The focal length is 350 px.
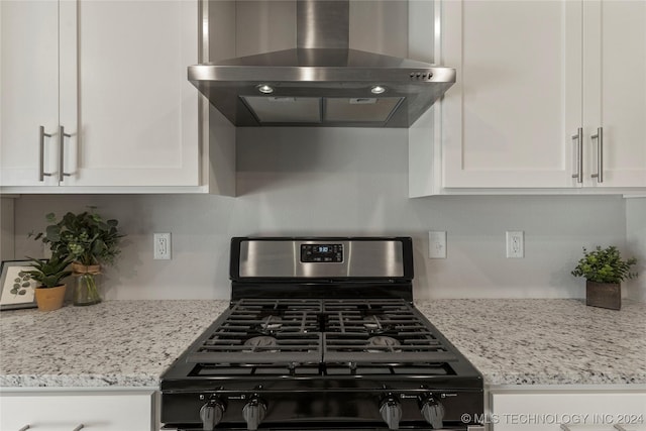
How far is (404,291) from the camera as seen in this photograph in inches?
58.1

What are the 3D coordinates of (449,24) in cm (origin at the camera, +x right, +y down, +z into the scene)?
(44, -66, 121)

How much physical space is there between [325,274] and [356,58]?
0.84 m

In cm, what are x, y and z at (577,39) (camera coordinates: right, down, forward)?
(89, -61, 121)

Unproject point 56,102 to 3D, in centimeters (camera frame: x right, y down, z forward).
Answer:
(-93, -39, 121)

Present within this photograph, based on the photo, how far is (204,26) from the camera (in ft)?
4.02

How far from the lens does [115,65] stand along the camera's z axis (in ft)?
3.97

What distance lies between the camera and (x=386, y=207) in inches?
62.6

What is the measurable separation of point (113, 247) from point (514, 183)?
1.62m

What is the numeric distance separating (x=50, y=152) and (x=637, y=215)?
7.71 ft

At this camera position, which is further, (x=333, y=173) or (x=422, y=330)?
(x=333, y=173)

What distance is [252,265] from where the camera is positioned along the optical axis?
4.84 feet

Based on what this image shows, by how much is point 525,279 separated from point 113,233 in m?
1.84

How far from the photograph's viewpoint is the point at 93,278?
1.51m

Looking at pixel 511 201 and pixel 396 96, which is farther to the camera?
pixel 511 201

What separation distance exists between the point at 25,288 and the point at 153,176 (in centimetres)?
76

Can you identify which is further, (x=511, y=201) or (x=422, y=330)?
(x=511, y=201)

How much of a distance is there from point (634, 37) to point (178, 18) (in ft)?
5.25

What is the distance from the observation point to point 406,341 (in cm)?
102

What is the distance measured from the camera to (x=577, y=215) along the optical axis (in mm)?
1570

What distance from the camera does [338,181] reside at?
5.20ft
